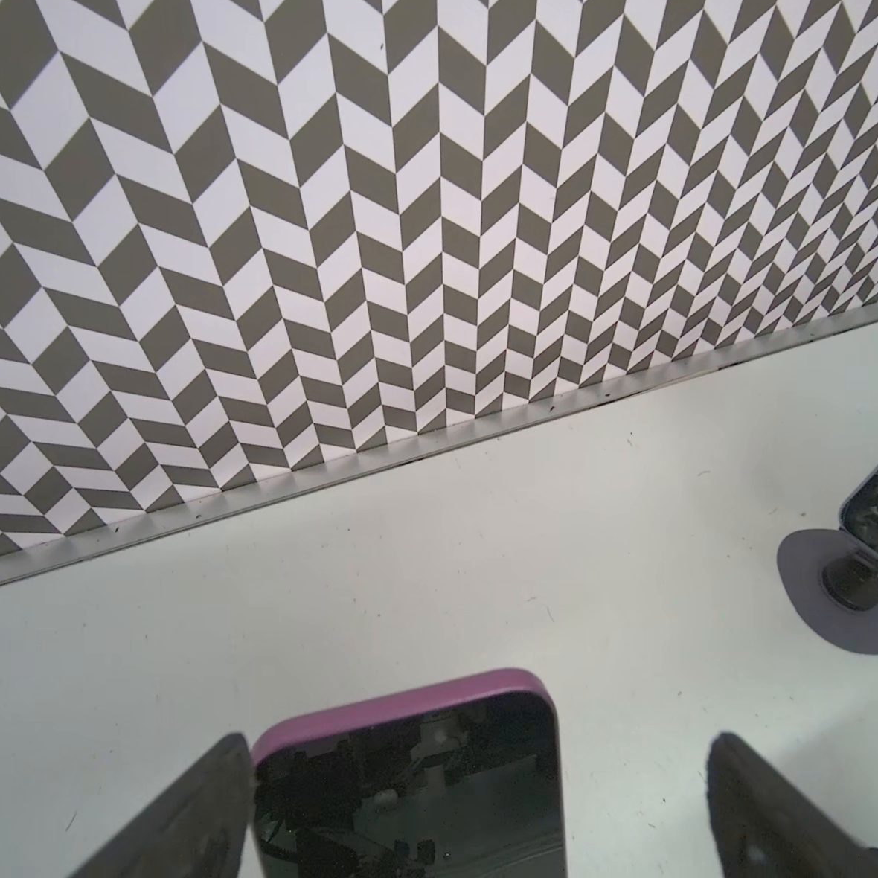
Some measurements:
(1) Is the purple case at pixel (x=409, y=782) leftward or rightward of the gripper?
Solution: left
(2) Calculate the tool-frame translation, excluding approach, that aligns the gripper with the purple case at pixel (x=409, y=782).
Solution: left: 0.5 inches, down: 1.0 inches
